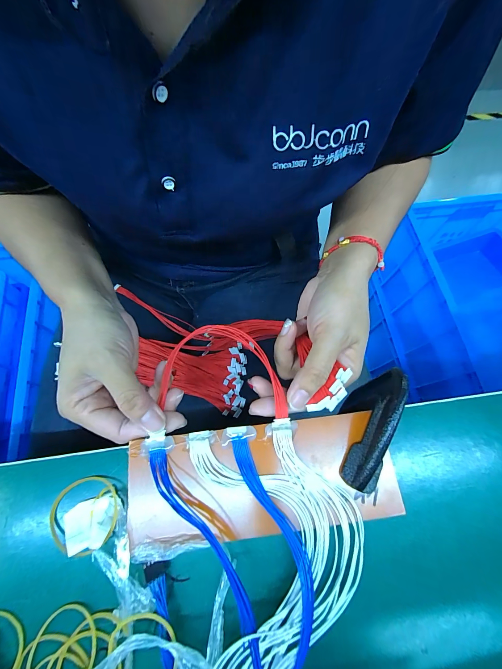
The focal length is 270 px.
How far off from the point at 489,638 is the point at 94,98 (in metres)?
0.566

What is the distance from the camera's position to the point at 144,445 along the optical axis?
0.666 feet

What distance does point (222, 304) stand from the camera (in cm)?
38.6

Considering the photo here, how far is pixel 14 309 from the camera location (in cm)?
62.4

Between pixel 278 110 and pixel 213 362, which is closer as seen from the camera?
pixel 278 110

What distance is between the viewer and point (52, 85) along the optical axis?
0.172 m

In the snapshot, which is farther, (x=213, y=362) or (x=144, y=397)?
(x=213, y=362)

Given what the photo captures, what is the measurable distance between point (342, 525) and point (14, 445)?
0.555 meters

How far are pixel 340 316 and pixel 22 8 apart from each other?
0.257 meters

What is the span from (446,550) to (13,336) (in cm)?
85.1

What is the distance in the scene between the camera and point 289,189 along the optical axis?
0.747ft

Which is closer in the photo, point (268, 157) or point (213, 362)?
point (268, 157)

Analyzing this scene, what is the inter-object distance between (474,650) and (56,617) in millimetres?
381

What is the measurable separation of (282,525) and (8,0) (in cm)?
34.5

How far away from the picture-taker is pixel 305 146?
7.98 inches

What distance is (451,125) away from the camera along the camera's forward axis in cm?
27.1

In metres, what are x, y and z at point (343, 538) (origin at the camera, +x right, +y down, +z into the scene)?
(0.064, 0.141, 0.188)

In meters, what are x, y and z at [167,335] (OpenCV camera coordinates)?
(-0.117, 0.001, 0.381)

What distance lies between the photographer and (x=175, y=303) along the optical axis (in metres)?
0.424

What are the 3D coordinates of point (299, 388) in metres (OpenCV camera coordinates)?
(0.037, 0.042, 0.211)

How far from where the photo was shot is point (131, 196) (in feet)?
0.741
